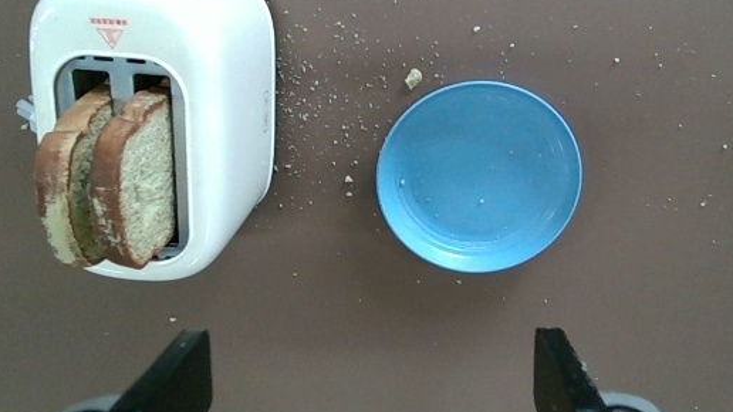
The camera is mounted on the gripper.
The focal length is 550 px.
Seen from the camera, the blue plate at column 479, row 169 lies at a depth of 54.4 centimeters.
Lining the jaws up with the slice at column 131, row 179 requires a translation of 15.9 centimeters left and 1.8 centimeters up.
To line the gripper up with the toaster in its own frame, it must move 11.4 centimeters up.
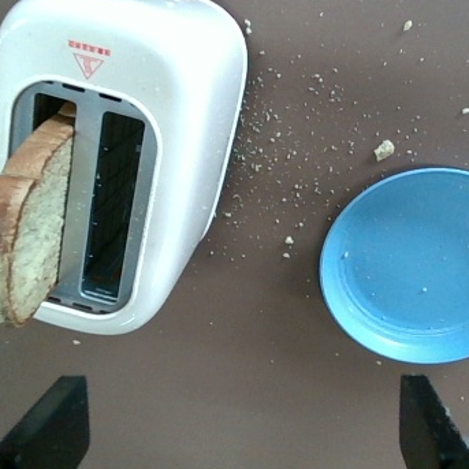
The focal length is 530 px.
Seen from the camera, the blue plate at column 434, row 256 lies at a depth of 48.4 centimeters.
Lining the jaws up with the white two-slot toaster requires a translation of 6.1 centimeters left and 12.0 centimeters up.
To line the gripper up with the bread slice in its own frame, it must move 3.8 centimeters up.
